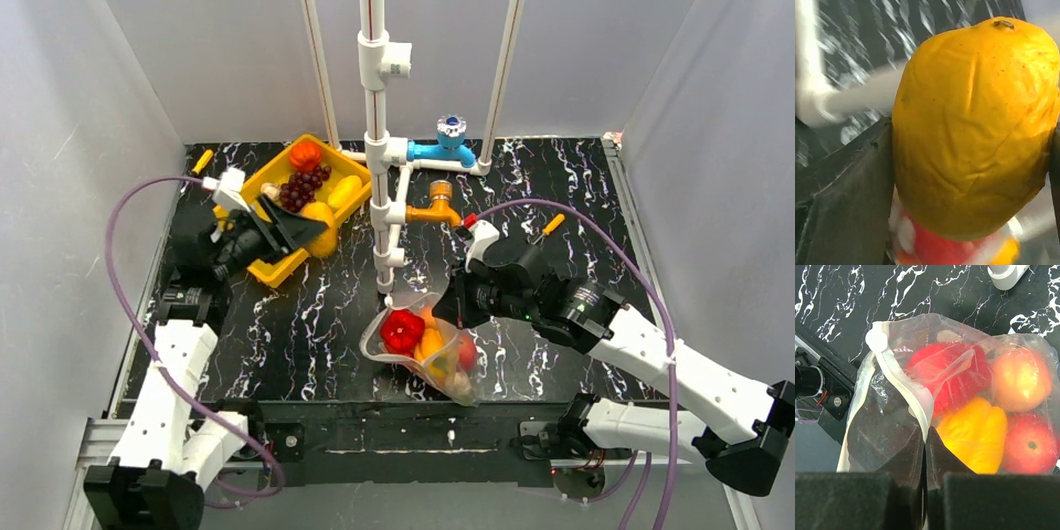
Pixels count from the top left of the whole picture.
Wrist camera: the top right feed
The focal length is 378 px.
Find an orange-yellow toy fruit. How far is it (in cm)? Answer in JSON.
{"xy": [977, 85], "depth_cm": 11.5}
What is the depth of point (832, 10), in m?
0.45
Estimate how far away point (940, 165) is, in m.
0.12
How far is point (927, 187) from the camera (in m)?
0.12
